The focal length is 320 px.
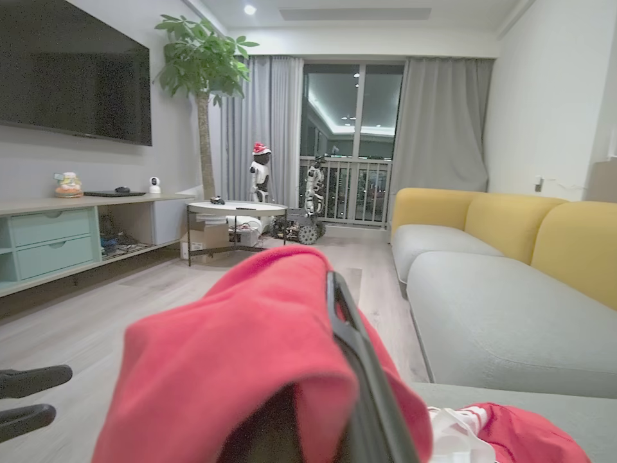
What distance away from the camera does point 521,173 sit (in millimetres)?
2507

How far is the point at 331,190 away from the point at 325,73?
5.009 feet

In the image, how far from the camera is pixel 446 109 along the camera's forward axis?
3.497m

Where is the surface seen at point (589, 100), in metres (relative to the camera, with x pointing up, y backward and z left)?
(0.755, -1.762, -1.617)

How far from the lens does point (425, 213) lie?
2.845m

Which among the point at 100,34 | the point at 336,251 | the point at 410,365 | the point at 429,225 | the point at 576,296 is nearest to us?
the point at 576,296

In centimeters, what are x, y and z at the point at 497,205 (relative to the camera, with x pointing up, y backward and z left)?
(17.3, -212.2, -127.7)

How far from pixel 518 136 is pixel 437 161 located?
0.959 meters

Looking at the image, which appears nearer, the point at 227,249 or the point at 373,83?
the point at 227,249

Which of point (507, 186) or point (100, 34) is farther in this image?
point (507, 186)

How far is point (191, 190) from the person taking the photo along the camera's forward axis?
320.9cm

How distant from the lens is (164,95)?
2.781m

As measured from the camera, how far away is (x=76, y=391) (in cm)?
102.7

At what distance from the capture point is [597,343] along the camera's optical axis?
72.2cm

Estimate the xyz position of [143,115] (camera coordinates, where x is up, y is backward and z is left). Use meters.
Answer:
(0.878, -2.456, 1.252)

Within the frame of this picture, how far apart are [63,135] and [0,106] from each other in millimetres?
413

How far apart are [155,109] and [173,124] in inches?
9.02

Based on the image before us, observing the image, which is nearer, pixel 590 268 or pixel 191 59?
pixel 590 268

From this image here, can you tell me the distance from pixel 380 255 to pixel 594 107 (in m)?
1.874

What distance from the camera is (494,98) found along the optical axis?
3289 millimetres

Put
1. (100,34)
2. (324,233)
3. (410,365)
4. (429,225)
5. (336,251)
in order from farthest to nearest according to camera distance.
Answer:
(324,233) → (336,251) → (429,225) → (100,34) → (410,365)

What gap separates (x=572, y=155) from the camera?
1.872 m

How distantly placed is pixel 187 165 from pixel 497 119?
3.124 m
